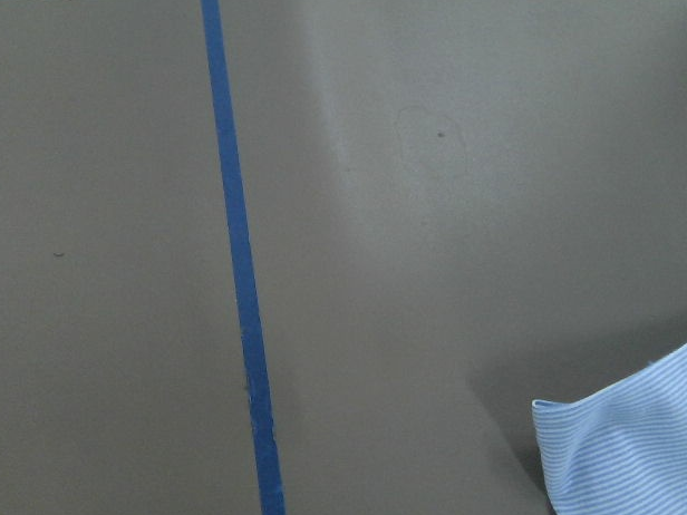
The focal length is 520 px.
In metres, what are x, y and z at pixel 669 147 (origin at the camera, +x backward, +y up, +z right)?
(-0.312, 0.067, 0.198)

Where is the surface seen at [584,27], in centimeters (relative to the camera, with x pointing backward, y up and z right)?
(-33.9, 15.1, 15.8)

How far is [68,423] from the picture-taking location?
0.229 metres

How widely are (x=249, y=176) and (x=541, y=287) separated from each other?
0.166 m

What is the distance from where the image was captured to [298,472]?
231 mm

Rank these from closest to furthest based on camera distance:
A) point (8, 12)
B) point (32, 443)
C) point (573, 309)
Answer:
point (32, 443), point (573, 309), point (8, 12)

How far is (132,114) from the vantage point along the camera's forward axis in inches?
11.15

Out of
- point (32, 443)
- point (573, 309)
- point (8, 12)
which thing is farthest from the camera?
point (8, 12)

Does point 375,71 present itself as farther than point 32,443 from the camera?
Yes

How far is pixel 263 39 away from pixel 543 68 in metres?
0.173

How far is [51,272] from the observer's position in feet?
0.820

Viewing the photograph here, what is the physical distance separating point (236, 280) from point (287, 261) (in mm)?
27

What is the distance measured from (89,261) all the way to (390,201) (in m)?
0.155

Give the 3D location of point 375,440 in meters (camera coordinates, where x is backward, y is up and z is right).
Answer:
(-0.239, -0.085, 0.015)

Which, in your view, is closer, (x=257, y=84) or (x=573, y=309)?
(x=573, y=309)

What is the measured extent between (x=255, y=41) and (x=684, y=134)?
26.6cm

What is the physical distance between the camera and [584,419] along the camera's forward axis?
22.3cm

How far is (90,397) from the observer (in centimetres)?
23.3

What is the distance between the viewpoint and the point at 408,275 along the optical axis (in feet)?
0.881

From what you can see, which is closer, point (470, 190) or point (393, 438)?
point (393, 438)

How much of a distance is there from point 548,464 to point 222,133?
0.761ft

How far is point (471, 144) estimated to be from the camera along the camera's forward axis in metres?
0.300

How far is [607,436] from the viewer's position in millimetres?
237
